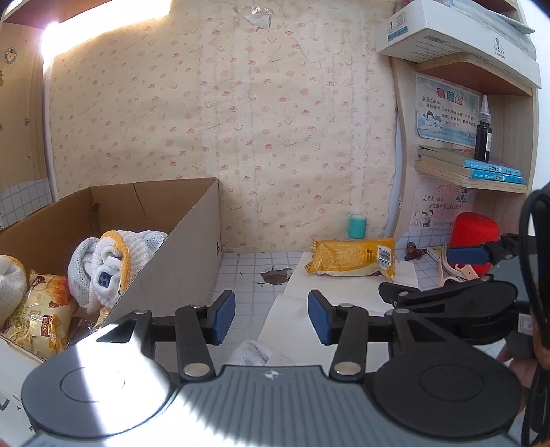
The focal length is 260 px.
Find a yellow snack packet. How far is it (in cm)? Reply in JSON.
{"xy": [335, 258], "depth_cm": 32.3}
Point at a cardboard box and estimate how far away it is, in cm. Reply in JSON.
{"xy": [404, 36], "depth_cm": 18.4}
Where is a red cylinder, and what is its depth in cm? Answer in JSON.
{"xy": [472, 228], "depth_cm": 26.6}
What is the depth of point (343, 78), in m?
0.296
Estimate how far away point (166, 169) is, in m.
0.342
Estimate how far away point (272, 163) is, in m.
0.345
